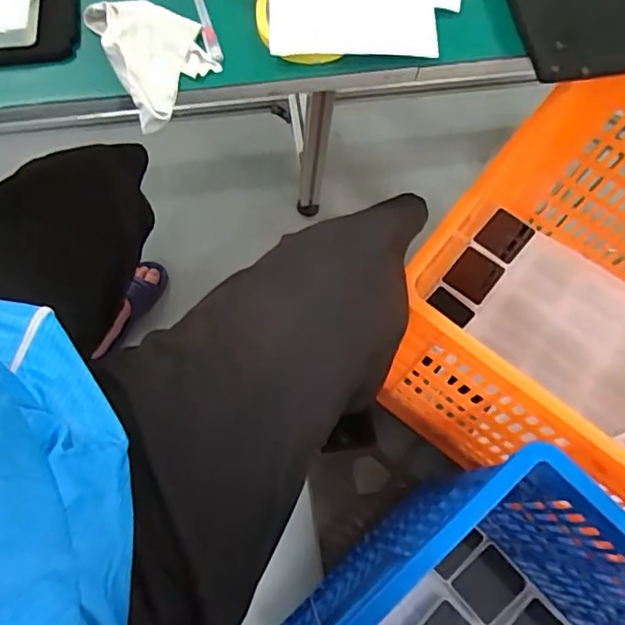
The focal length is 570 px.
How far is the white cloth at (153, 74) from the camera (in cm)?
48.2
